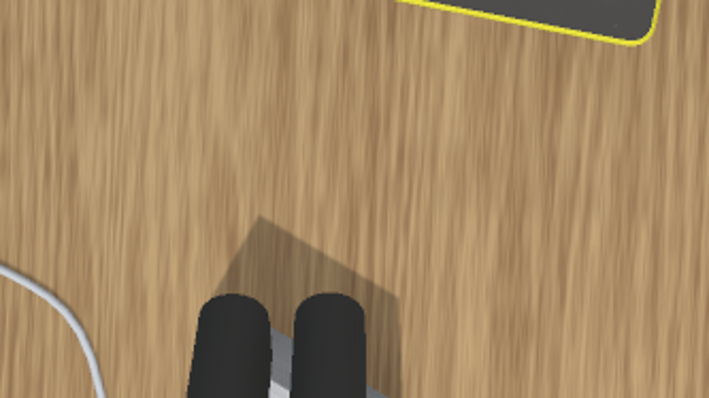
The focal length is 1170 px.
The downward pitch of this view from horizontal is 83 degrees.
